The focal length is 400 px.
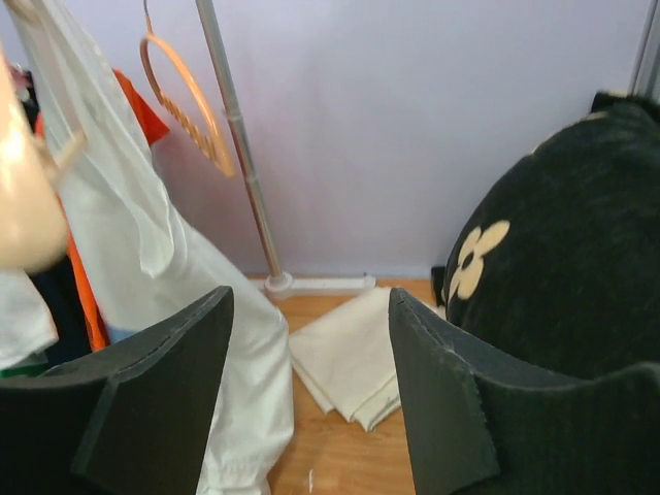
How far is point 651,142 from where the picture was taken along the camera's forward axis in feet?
1.425

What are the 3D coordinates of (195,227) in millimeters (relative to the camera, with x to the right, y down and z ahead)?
(-287, -38, 874)

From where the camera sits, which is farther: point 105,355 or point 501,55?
point 501,55

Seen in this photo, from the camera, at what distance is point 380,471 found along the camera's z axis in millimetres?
466

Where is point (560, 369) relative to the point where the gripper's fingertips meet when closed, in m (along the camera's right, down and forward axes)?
(0.154, 0.059, 0.103)

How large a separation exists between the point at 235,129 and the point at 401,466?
19.42 inches

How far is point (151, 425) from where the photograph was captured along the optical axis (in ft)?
0.268

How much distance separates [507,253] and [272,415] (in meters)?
0.300

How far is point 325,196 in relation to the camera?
77.3 cm

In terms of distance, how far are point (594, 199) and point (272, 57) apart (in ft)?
1.719

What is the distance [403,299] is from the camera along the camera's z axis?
0.130 meters

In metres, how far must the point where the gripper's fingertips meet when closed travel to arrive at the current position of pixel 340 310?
0.560

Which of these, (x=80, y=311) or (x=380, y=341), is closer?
(x=80, y=311)

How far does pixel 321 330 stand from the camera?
2.170 ft

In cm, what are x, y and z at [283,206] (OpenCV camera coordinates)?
(-8.8, -7.6, 80.4)

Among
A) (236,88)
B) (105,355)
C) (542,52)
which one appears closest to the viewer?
(105,355)

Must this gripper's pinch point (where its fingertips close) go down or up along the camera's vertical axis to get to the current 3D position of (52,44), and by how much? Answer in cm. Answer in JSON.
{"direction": "up", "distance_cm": 14.3}

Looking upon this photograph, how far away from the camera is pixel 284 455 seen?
0.496 metres

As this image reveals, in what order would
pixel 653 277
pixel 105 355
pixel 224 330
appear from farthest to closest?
pixel 653 277 → pixel 224 330 → pixel 105 355

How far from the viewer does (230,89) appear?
54.5 centimetres

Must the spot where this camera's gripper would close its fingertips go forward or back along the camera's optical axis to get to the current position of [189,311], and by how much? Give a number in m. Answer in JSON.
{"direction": "back", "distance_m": 0.032}

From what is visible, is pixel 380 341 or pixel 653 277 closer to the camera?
pixel 653 277

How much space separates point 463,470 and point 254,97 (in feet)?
2.339

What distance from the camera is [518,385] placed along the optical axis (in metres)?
0.063

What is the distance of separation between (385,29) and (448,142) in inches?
8.08

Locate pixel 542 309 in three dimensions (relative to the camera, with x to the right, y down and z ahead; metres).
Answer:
(0.161, 0.048, 0.297)

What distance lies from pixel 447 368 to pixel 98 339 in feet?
1.113
